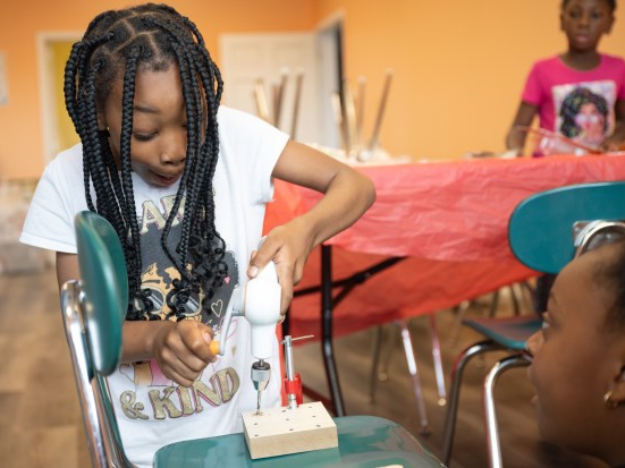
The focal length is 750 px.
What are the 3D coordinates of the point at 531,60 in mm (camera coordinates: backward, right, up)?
(-3412, 990, 785)

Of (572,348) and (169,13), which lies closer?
(572,348)

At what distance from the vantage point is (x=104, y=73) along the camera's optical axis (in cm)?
86

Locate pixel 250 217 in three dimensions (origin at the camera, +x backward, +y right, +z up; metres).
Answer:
(-1.02, -0.08, 0.02)

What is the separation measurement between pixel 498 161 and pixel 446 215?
0.15 m

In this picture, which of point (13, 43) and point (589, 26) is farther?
point (13, 43)

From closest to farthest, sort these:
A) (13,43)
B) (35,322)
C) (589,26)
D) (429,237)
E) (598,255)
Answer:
(598,255) → (429,237) → (589,26) → (35,322) → (13,43)

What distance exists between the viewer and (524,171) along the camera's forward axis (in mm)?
1537

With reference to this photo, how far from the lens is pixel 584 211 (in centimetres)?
131

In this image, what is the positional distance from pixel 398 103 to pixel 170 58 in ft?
14.6

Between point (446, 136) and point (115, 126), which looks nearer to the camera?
point (115, 126)

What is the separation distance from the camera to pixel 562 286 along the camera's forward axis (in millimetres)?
757

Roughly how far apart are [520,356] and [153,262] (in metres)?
0.67

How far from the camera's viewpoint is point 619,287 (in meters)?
0.68

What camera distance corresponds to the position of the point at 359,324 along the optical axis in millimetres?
2030

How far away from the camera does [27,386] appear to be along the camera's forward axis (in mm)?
2636

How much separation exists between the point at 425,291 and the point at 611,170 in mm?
622

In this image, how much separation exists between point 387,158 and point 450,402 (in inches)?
40.9

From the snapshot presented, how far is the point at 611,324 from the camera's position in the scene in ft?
2.22

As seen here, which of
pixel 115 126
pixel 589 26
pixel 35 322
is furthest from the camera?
pixel 35 322

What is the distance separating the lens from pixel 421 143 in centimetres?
479

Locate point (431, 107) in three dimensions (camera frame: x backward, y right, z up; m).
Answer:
(-4.56, 0.72, 0.77)

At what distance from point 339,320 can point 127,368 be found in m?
1.09
